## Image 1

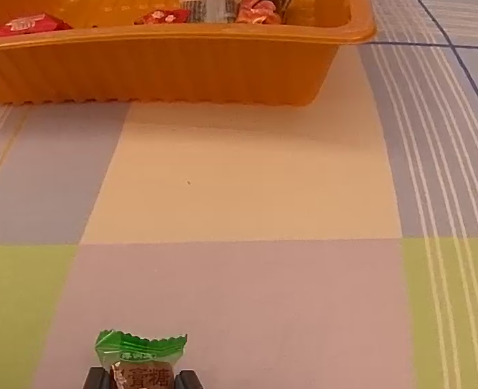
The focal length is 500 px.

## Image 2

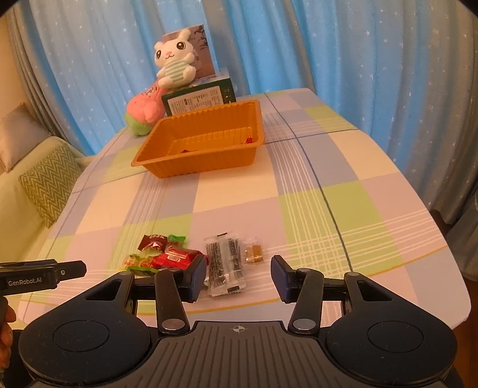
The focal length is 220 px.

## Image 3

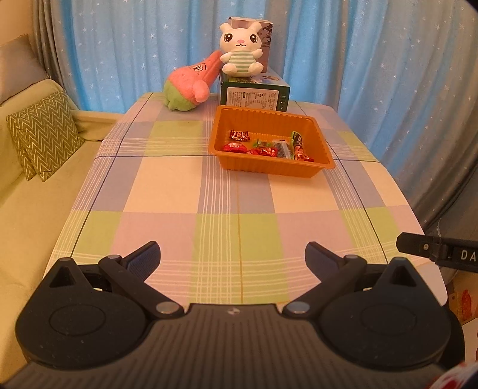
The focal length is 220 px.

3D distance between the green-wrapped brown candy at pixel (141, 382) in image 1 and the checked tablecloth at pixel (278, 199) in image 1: 126 mm
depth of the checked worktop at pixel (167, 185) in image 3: 449 mm
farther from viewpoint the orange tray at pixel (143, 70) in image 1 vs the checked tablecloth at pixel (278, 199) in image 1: the orange tray
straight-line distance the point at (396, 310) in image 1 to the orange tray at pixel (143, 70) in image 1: 181 mm
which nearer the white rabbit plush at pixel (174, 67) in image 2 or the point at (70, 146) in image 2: the white rabbit plush at pixel (174, 67) in image 2
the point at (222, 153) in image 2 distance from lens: 397 mm
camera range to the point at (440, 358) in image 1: 175 mm
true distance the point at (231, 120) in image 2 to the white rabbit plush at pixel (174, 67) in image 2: 237 mm
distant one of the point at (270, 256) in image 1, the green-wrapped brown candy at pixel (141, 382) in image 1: the point at (270, 256) in image 1
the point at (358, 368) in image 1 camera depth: 175 mm
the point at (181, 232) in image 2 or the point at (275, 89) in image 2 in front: the point at (181, 232) in image 2
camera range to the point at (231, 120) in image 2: 536 mm
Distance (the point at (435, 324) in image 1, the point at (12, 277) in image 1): 185 mm
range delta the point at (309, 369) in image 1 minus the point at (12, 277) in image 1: -37 mm
